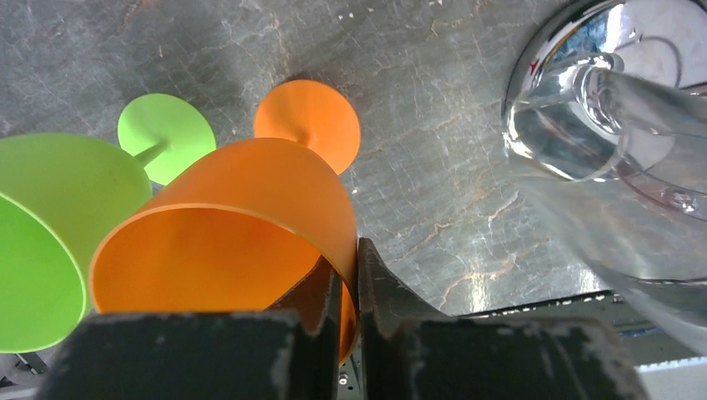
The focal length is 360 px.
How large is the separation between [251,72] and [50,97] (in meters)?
0.151

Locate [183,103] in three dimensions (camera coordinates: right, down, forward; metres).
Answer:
(-0.131, -0.072, 0.266)

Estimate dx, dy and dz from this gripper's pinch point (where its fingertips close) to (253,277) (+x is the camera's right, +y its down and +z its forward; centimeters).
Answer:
(-4.6, 1.6, 1.2)

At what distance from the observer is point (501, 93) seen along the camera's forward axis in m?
0.269

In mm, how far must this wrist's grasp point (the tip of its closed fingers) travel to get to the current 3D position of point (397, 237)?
179

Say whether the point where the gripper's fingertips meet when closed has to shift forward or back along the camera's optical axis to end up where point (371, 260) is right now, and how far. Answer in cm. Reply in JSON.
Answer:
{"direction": "back", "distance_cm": 3.4}

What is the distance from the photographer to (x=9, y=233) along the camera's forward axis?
181 millimetres

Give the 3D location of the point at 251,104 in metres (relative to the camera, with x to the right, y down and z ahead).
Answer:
(-0.081, -0.072, 0.269)

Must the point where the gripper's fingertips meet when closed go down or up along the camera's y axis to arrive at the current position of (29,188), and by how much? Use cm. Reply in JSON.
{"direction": "up", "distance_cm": 2.3}

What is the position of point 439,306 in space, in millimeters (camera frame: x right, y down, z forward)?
(81, 106, 361)

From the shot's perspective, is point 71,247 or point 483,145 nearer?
point 71,247

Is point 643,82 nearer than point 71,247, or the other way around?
point 71,247

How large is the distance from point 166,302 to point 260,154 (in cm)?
6.8

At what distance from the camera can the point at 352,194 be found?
303 mm

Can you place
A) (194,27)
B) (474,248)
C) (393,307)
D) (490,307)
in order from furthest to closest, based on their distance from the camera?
(490,307) > (474,248) > (194,27) > (393,307)

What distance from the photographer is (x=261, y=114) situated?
25.1cm

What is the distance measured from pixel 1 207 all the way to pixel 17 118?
0.136 m

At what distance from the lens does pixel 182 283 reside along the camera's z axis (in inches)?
5.65

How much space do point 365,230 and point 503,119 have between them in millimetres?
144

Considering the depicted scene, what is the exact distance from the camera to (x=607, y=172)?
0.929ft

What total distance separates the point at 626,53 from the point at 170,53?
0.316 m

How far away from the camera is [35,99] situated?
263mm

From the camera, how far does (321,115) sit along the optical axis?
25.2cm

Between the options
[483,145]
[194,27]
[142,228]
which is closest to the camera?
[142,228]

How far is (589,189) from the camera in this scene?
30.3 cm

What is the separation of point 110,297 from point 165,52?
19.9cm

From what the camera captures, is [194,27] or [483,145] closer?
[194,27]
